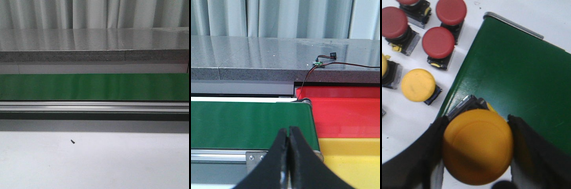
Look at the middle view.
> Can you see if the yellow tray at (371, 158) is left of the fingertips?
No
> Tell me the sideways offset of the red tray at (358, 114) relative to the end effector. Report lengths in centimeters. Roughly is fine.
19 centimeters to the right
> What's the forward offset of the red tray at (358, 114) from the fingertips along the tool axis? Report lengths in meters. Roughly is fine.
0.36 meters
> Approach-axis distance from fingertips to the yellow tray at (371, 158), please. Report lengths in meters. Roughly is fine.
0.20 meters
